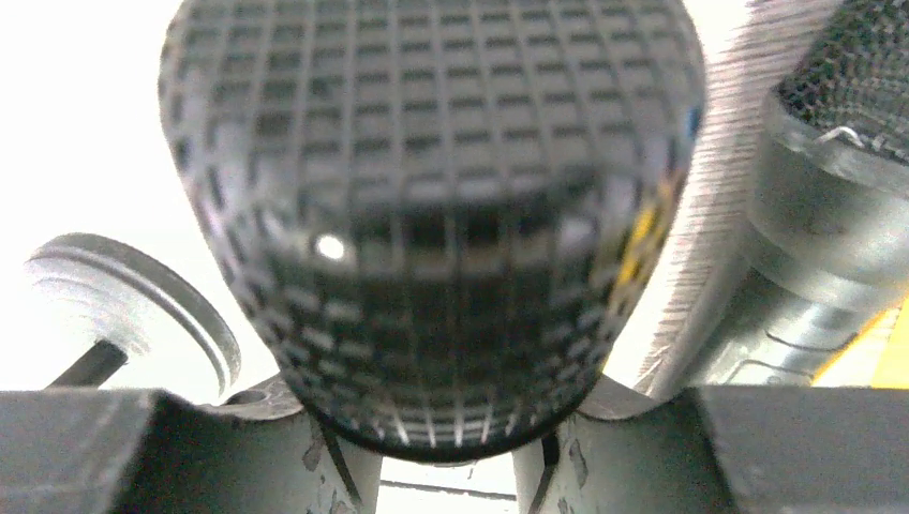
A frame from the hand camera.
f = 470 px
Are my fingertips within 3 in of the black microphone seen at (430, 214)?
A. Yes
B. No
B
